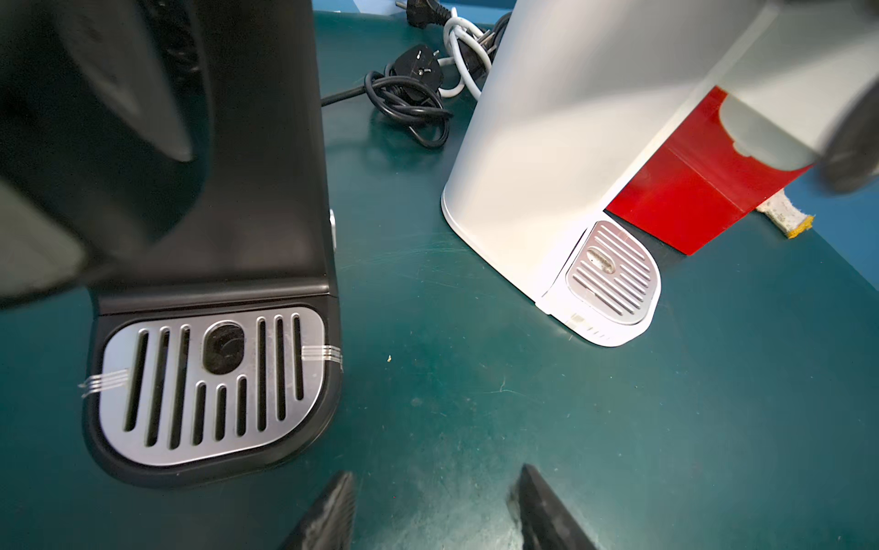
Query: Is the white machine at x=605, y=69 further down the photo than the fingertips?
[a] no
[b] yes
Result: a
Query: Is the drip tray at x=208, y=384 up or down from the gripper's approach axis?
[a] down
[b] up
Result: a
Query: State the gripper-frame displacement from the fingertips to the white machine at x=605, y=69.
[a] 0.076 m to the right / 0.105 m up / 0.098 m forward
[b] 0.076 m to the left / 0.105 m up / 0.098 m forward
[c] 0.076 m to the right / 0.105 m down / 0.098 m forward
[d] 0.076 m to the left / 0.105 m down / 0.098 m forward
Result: a
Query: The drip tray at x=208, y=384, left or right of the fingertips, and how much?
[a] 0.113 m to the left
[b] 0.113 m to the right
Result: a
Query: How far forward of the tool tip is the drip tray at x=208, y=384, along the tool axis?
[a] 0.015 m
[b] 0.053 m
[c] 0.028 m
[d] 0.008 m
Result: b
